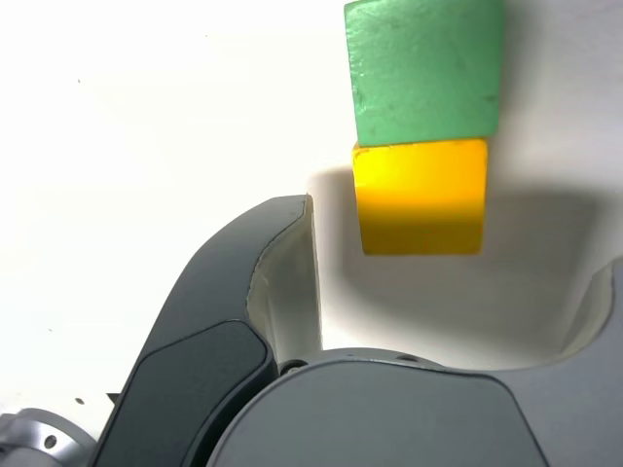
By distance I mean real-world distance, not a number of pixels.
**Please compute the straight-line distance between pixel (269, 150) and pixel (383, 307).**
about 9.9 centimetres

**Does the camera see pixel (25, 100) from a shorter distance than pixel (424, 155)? Return a boolean.**
false

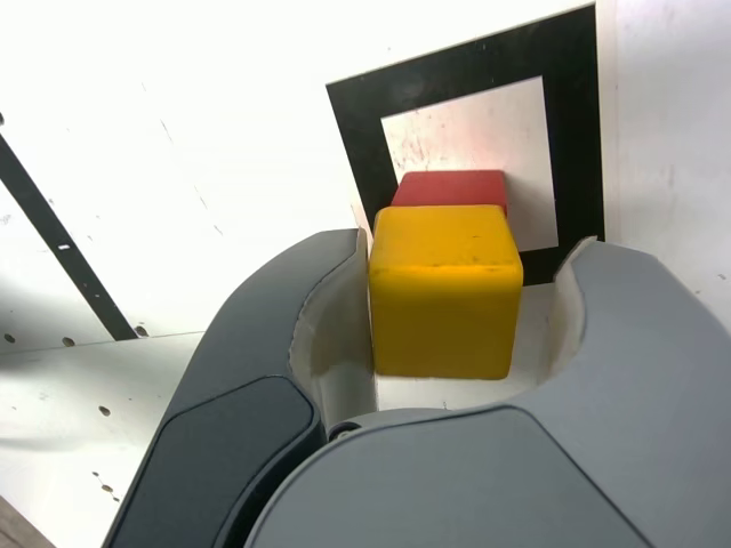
**Please compute the straight-line distance between pixel (130, 515) and pixel (246, 437).**
about 1.7 centimetres

**Does the camera see pixel (175, 274) from a shorter distance than pixel (54, 520)? Return a boolean.**
true

